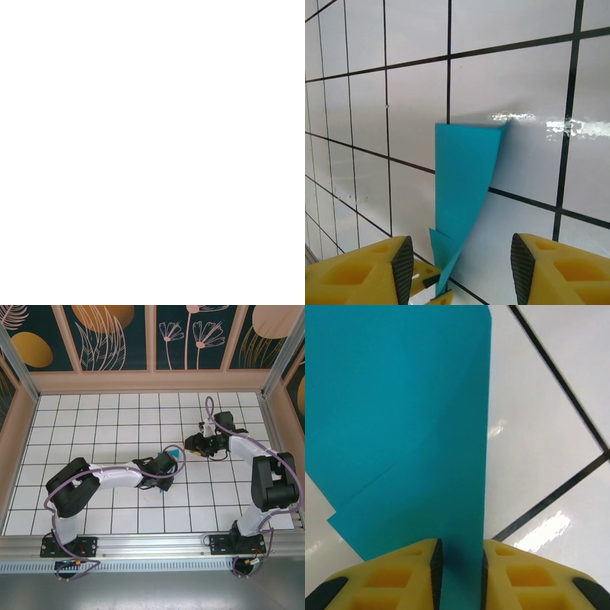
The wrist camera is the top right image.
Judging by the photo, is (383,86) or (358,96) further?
(358,96)

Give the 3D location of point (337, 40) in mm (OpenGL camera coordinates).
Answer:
(-169, 158, -351)

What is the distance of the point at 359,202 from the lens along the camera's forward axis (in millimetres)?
365

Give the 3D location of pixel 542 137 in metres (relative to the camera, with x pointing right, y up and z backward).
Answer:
(0.053, 0.009, -0.156)

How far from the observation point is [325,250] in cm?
52.9

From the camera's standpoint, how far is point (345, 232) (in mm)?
424

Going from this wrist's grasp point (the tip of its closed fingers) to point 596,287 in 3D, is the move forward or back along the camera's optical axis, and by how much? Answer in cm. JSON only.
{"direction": "back", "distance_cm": 3.7}

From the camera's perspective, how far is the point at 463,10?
18.7 centimetres

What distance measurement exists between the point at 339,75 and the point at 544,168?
0.330 metres

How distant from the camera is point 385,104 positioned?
0.281m

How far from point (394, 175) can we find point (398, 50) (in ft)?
0.438

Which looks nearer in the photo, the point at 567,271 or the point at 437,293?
the point at 567,271

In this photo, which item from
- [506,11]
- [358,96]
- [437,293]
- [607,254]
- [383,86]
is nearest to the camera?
[607,254]

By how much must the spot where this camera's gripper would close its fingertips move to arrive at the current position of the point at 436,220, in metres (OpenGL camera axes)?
(-0.021, -0.029, -0.146)

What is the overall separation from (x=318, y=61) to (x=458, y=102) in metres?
0.336

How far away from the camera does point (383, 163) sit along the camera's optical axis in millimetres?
301

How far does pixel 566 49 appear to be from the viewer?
14.0cm

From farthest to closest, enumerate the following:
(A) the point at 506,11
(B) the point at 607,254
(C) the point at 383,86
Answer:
(C) the point at 383,86, (A) the point at 506,11, (B) the point at 607,254

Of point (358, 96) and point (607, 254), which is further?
point (358, 96)

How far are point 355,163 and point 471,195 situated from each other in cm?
22.0

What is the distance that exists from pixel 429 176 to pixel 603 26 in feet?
0.577

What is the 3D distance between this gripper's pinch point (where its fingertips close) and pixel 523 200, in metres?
0.089

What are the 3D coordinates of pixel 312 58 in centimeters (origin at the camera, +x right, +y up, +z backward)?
(-25.4, 16.4, -43.5)

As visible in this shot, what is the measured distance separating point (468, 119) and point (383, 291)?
149 mm

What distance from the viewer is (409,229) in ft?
0.916

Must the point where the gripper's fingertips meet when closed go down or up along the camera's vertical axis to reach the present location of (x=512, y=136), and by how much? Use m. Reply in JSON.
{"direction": "up", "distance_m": 0.046}

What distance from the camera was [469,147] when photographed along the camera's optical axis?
0.196 meters
